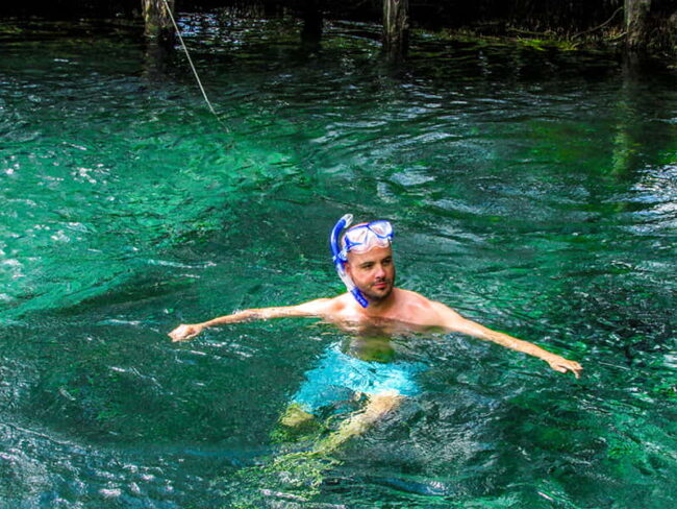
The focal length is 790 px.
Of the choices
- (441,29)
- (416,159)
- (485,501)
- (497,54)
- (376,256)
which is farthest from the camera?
(441,29)

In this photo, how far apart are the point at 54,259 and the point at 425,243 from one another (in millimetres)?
3270

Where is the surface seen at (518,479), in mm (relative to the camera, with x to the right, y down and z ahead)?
(904, 1129, 3957)

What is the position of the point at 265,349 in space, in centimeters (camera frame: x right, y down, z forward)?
(-49, 64, 529)

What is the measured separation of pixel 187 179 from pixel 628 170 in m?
5.10

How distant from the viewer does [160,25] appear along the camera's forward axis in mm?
16672

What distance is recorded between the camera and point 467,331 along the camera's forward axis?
16.6 feet

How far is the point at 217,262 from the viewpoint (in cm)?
674

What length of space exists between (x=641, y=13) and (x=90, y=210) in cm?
1261

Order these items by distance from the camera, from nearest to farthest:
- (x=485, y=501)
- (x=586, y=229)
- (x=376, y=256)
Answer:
(x=485, y=501)
(x=376, y=256)
(x=586, y=229)

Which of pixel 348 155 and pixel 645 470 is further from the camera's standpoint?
pixel 348 155

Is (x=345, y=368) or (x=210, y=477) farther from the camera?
(x=345, y=368)

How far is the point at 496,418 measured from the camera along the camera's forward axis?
448 cm

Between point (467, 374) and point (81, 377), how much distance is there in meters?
2.41

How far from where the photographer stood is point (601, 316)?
229 inches

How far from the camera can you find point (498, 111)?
1193 centimetres

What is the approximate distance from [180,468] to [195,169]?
5769 mm

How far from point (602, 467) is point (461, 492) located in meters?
0.78

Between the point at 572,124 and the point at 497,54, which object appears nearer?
the point at 572,124

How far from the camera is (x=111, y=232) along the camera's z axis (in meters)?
7.41

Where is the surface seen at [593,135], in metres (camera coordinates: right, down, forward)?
(3.43, -1.61, 10.59)

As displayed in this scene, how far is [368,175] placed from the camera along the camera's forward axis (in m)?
9.08

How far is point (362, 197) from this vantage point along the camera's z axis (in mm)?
8359
